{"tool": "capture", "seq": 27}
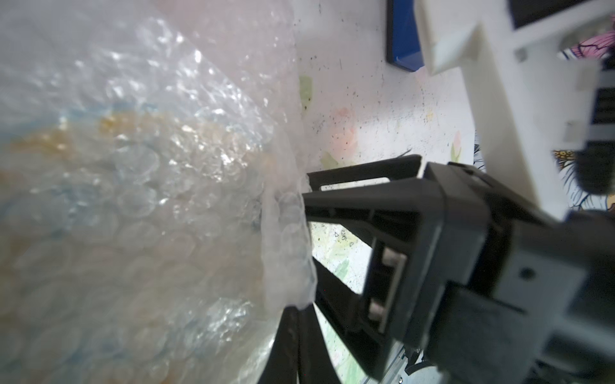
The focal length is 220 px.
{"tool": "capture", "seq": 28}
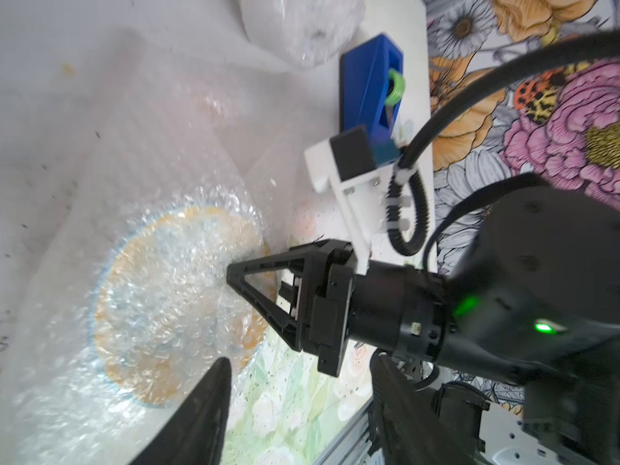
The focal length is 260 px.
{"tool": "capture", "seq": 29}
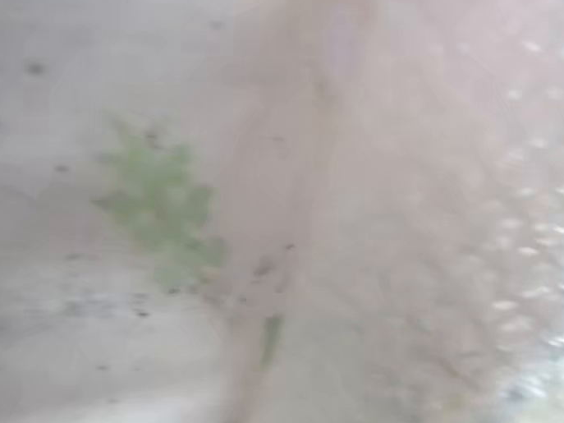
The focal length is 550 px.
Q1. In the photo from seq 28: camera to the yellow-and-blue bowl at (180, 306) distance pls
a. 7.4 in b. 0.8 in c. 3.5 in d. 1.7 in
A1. a.

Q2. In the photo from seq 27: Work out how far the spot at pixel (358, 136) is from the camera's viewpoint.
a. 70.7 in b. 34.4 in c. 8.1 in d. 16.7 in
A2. c.

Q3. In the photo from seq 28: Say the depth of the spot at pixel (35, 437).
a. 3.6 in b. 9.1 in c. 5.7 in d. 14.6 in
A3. c.

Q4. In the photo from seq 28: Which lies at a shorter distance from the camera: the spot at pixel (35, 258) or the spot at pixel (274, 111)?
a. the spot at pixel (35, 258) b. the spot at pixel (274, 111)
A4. a.

